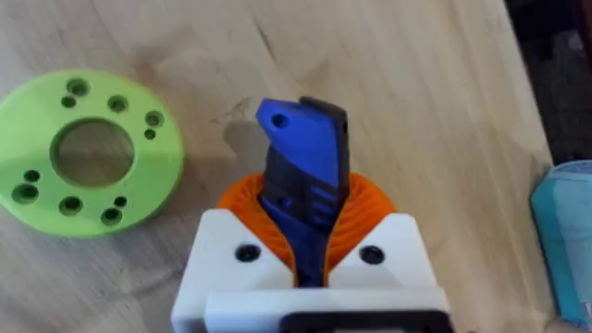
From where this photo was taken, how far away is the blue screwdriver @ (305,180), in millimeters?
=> 171 mm
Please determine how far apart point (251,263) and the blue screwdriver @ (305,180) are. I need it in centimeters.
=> 5.2 cm
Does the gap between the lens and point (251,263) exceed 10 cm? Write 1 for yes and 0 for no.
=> 1
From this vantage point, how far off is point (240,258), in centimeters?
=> 14.4 cm
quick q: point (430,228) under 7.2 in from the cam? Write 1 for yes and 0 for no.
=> 0
